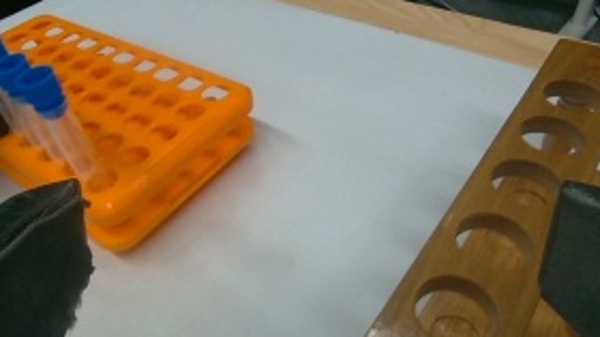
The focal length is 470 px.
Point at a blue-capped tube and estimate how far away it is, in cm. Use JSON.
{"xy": [37, 80], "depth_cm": 20.0}
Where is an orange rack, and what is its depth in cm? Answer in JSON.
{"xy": [163, 112], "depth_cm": 28.0}
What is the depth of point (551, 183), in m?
0.16
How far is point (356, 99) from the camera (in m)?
0.35
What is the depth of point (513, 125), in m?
0.18
